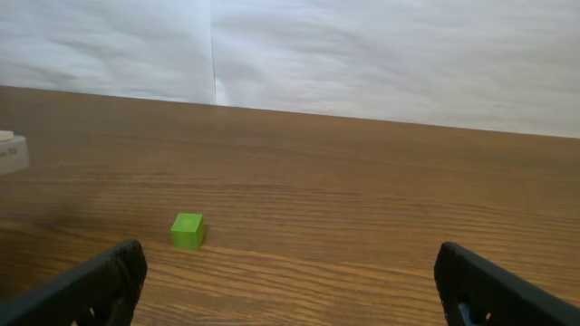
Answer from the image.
Is the green cube found on the right side of the jaws from the camera's view? Reply YES or NO.
Answer: NO.
Along the line the hand is pointing, how far ahead of the fingertips does the green cube lie?
Answer: 6.4 inches forward.
